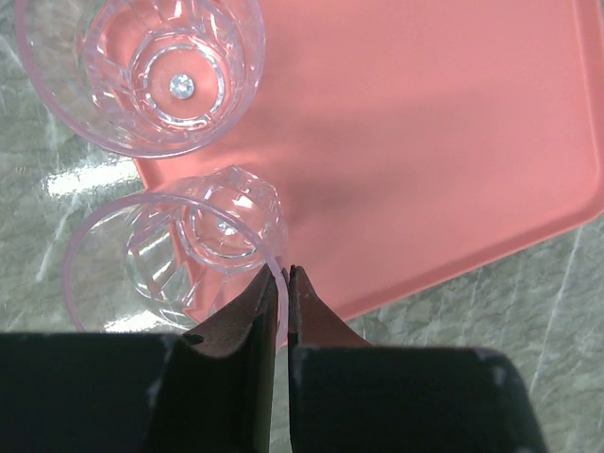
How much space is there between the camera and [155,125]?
0.709 feet

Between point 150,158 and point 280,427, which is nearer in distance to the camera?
point 280,427

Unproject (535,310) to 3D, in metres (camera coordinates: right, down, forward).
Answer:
(0.183, 0.063, 0.285)

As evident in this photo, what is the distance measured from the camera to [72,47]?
20.5 centimetres

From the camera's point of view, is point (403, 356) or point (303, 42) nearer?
point (403, 356)

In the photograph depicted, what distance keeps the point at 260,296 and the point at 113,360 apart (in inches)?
2.94

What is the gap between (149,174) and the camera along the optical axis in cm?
22.1

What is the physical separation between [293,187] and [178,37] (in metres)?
0.109

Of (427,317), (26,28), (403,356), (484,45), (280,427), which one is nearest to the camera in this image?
(403,356)

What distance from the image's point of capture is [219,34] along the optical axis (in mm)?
213

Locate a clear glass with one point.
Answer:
(180, 255)

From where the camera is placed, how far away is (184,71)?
0.214 meters

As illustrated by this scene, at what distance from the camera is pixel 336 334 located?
0.081 m

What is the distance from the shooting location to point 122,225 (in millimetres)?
215

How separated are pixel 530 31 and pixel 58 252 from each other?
1.092 feet

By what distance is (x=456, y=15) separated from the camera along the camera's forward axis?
0.231 m

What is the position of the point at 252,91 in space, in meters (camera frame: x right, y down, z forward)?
(-0.029, -0.083, 0.222)

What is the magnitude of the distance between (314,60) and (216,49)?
0.192 feet
